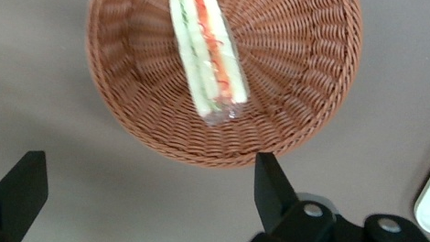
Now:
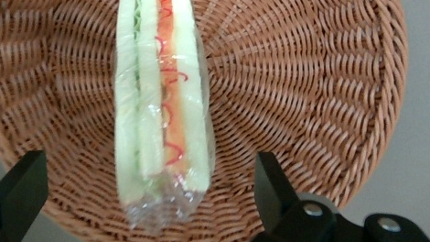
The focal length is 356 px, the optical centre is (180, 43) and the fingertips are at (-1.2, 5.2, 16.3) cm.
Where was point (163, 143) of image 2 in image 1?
[217, 81]
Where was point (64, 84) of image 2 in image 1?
[142, 66]
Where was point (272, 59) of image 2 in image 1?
[275, 22]
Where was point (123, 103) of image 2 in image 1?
[188, 64]
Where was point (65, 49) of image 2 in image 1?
[139, 43]
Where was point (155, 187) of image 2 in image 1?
[217, 104]
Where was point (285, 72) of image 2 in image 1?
[286, 29]
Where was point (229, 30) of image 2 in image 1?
[243, 9]
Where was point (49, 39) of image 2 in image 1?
[128, 38]
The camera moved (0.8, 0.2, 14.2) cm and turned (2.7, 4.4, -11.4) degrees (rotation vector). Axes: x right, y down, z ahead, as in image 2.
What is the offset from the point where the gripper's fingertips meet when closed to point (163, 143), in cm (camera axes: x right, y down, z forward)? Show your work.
Same point in image 1: (217, 81)
Lens distortion: small
Without the rotation = (217, 81) rotated by (-2.7, -4.4, 11.4) degrees = (180, 102)
Disparity in y = 102 − 143 = -41 px
Pixels from centre = 102 − 43 = 59 px
Depth = (focal length × move down − pixels from centre × move ahead) / disparity = (356 × 0.2 − 59 × 14.2) / (-41) = (71.2 − 837.8) / (-41) = -766.6 / (-41) = 18.7 cm
Right of the camera = (x − centre x) × depth / focal length = (163 − 180) × 18.7 / 356 = -0.9 cm
Down from the camera = (y − centre y) × depth / focal length = (143 − 43) × 18.7 / 356 = 5.3 cm
From the fingertips = (right, down, depth) − fingertips = (-0.9, 5.3, 18.7) − (-1.2, 5.2, 16.3) = (0.3, 0.1, 2.4) cm
Is that point where the fingertips would close? no
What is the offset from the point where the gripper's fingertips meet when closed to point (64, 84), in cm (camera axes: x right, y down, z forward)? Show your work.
Same point in image 1: (142, 66)
Lens distortion: small
Without the rotation = (142, 66) rotated by (-2.7, -4.4, 11.4) degrees = (108, 72)
Disparity in x = 108 − 64 = 44 px
Pixels from centre = 108 − 180 = -72 px
Depth = (focal length × move right − pixels from centre × move ahead) / disparity = (356 × 0.8 − (-72) × 14.2) / 44 = (284.8 − (-1022.4)) / 44 = 1307.2 / 44 = 29.7 cm
Right of the camera = (x − centre x) × depth / focal length = (64 − 180) × 29.7 / 356 = -9.7 cm
Down from the camera = (y − centre y) × depth / focal length = (84 − 43) × 29.7 / 356 = 3.4 cm
From the fingertips = (right, down, depth) − fingertips = (-9.7, 3.4, 29.7) − (-1.2, 5.2, 16.3) = (-8.5, -1.8, 13.4) cm
Is that point where the fingertips would close? no
